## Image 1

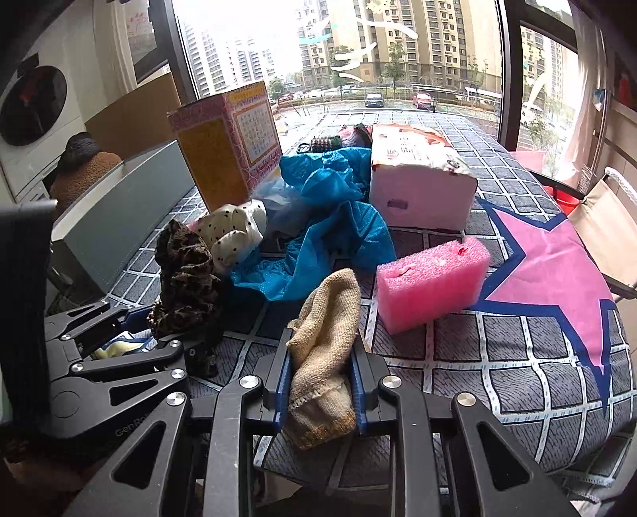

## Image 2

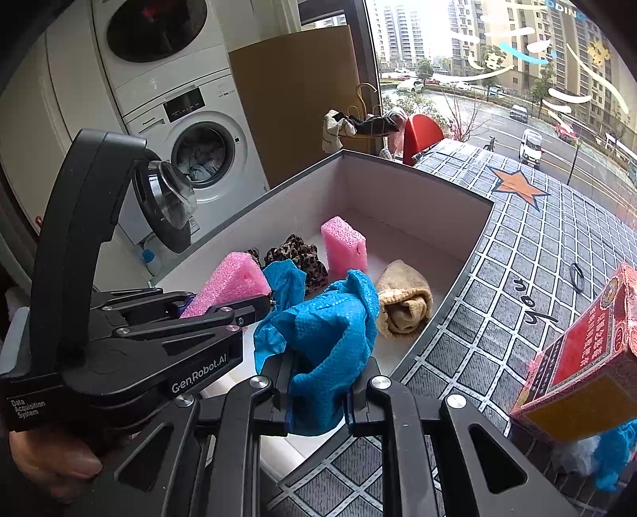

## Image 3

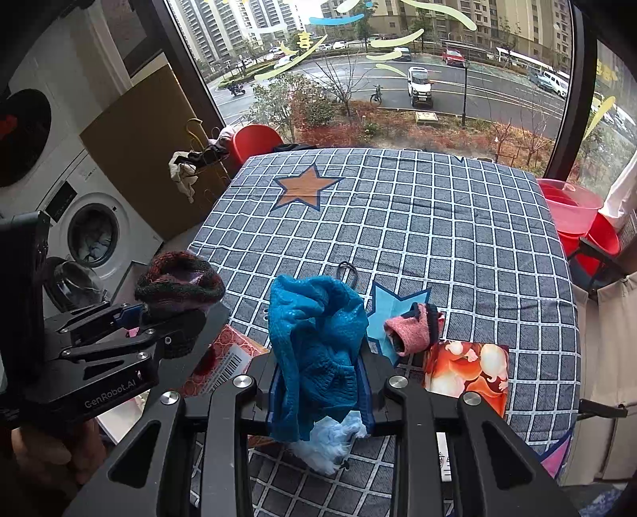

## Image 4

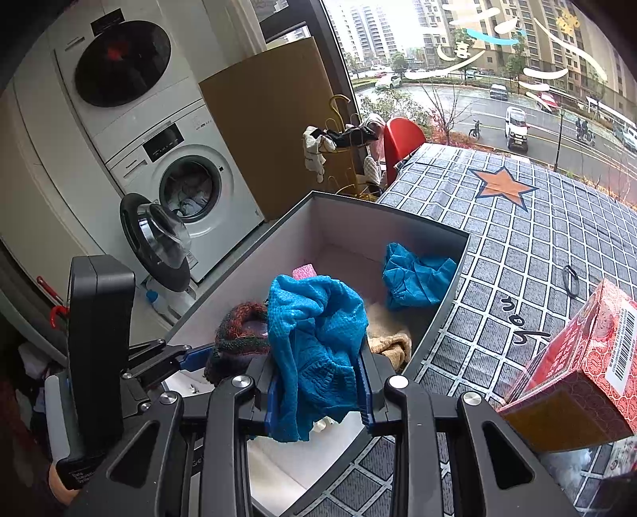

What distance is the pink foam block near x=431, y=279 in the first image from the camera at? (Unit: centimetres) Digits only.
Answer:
11.9
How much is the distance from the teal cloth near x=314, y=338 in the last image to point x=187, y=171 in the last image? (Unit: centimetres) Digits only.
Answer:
140.4
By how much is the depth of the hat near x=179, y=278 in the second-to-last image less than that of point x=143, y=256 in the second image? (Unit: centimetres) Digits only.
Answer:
85.0
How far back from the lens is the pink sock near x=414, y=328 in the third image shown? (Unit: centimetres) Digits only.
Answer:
25.0
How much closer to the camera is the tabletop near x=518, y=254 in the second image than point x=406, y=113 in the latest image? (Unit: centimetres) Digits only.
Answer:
74.7
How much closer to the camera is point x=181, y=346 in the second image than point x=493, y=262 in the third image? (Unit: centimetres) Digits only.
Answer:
22.8
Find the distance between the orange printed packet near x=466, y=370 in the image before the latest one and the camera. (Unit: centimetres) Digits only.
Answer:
19.9
